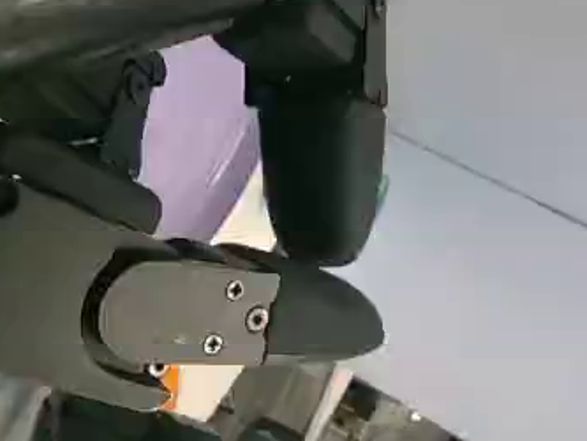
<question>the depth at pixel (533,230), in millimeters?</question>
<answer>Close to 602 mm.</answer>
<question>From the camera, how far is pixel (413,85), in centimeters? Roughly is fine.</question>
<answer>The camera is 61 cm from pixel (413,85).</answer>
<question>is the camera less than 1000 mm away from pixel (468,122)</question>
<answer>yes</answer>
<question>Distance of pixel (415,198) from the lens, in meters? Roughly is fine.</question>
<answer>Maybe 0.67 m.</answer>
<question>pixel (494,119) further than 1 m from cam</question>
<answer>no</answer>
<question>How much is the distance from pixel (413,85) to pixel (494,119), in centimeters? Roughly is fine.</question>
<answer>They're about 8 cm apart.</answer>
